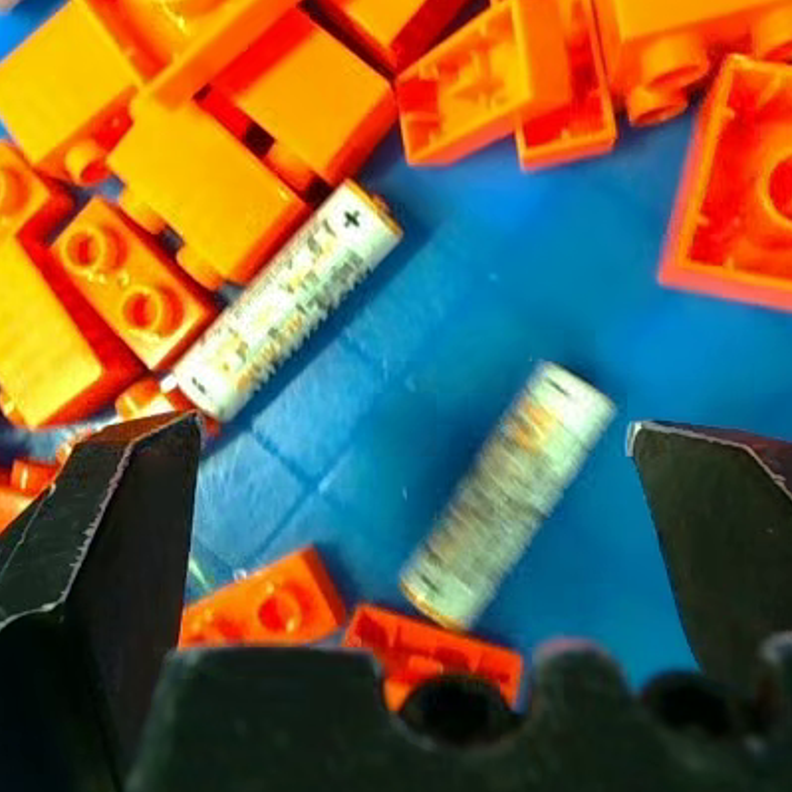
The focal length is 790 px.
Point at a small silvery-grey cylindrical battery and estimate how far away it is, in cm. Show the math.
Position in the image: (505, 495)
Edges: (427, 614), (583, 379)
Size in pixels = sqrt((583 - 427)^2 + (614 - 379)^2) = 282 px
Real size ≈ 4.8 cm
Depth = focal length * real size / size in pixels = 790 * 4.8 / 282 = 13.4 cm
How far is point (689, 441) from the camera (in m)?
0.091
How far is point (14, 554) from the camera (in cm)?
6.5
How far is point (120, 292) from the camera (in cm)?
14.1
